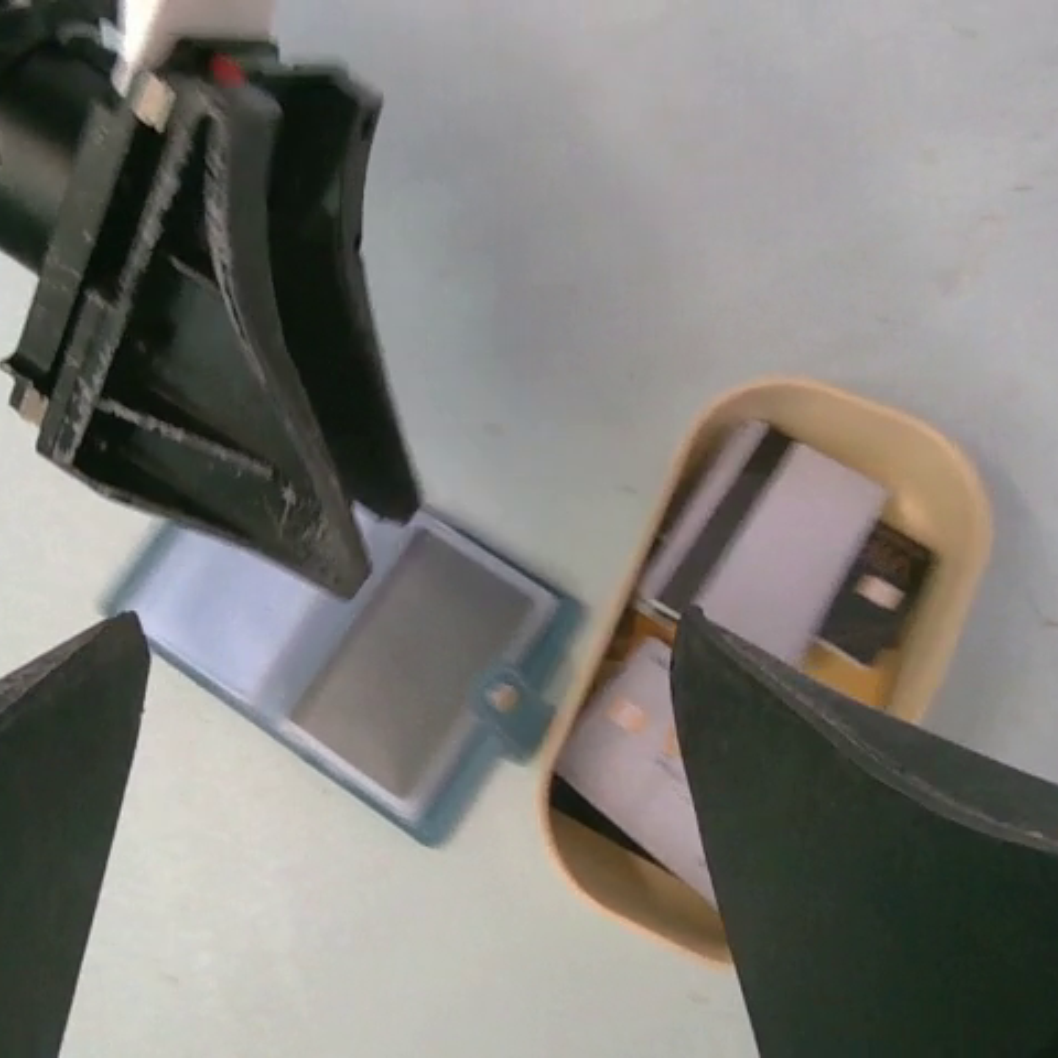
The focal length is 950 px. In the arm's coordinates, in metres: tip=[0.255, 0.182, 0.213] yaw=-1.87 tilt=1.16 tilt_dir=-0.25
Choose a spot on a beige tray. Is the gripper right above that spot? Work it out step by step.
Beige tray: pixel (858, 430)
Going straight down, the gripper lands at: (479, 723)
Offset right in the image ≈ 0.133 m
Offset up in the image ≈ 0.094 m
Image right, in the arm's axes = (cos(yaw), sin(yaw)) = (cos(-1.87), sin(-1.87)) = (-0.295, -0.956)
Image up, in the arm's axes = (-sin(yaw), cos(yaw)) = (0.956, -0.295)
Move = offset right × image right + offset up × image up = 0.133 × (-0.295, -0.956) + 0.094 × (0.956, -0.295) = (0.051, -0.155) m
Goal = tip + move = (0.255, 0.182) + (0.051, -0.155) = (0.306, 0.027) m
Distance to move = √(0.051² + (-0.155)²) = 0.163 m
Lined up (within 0.02 m)? 0.163 ≥ 0.02, so no
